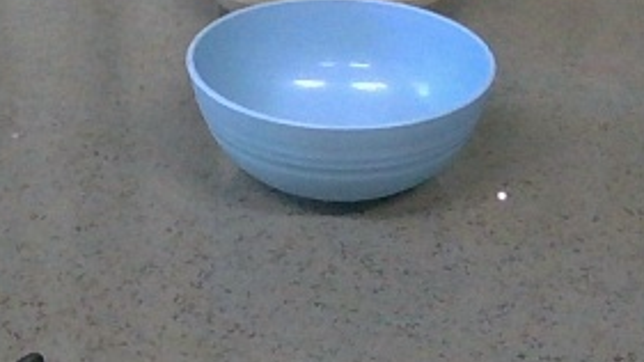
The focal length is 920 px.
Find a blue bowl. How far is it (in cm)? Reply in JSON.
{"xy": [338, 92], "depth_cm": 46.8}
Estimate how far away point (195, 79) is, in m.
0.380
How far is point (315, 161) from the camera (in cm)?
36.8
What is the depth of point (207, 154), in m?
0.442
